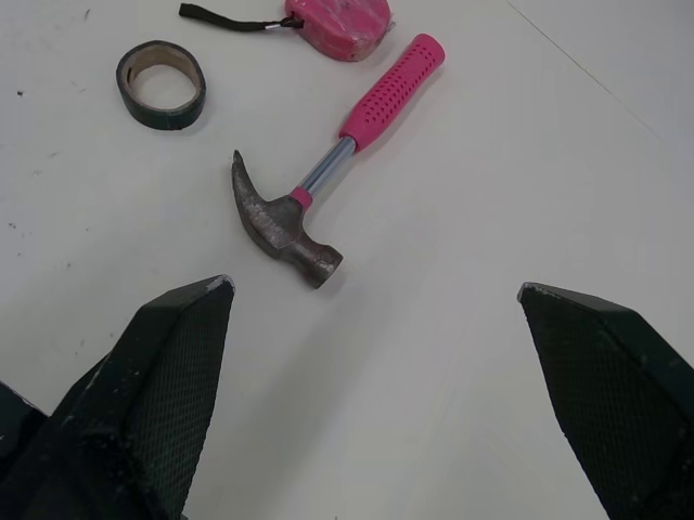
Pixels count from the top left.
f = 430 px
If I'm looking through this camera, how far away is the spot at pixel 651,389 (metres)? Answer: 0.062m.
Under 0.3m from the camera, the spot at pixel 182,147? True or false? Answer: True.
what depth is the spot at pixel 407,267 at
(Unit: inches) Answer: 8.9in.
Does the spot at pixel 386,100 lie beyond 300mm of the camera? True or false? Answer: False.
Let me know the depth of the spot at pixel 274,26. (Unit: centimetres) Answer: 24.2cm.
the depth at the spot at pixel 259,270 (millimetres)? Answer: 201mm.
